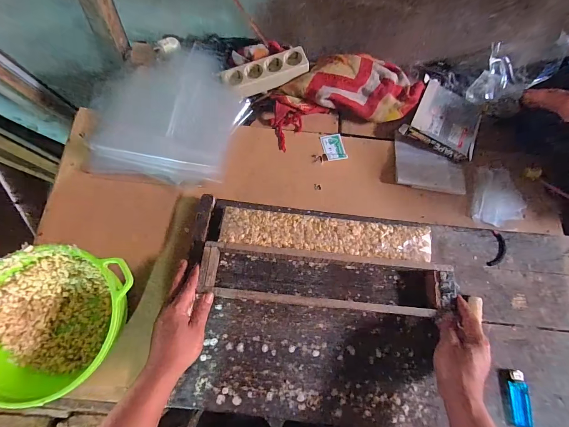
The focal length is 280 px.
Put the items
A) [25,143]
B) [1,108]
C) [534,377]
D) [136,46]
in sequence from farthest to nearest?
1. [25,143]
2. [1,108]
3. [136,46]
4. [534,377]

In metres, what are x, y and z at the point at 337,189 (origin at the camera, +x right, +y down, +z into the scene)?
(0.110, -0.050, 0.599)

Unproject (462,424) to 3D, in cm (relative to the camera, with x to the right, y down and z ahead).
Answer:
(23.0, 27.4, 36.9)

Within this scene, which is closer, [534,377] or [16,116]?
[534,377]

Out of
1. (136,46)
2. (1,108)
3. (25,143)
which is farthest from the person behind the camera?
(25,143)

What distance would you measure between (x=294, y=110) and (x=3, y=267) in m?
0.562

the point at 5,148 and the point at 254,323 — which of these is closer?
the point at 254,323

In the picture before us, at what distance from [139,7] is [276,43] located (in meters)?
0.296

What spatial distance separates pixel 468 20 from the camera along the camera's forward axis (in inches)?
21.08

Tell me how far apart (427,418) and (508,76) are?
2.266ft

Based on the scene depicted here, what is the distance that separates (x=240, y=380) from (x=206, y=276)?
0.572 ft

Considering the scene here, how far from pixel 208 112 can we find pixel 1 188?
4.923ft

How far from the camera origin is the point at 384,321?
19.31 inches

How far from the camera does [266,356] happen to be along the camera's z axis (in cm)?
46.7

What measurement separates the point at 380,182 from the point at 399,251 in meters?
0.169

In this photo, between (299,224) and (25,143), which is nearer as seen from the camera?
(299,224)

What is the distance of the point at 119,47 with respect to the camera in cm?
65.2

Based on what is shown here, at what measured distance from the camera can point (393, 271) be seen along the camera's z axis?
521 millimetres

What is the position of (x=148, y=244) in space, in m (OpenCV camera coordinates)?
(-0.252, 0.059, 0.527)

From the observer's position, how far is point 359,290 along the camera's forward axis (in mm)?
508

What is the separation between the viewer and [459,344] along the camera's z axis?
407mm

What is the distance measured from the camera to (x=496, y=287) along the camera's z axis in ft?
1.694

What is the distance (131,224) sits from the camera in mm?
535
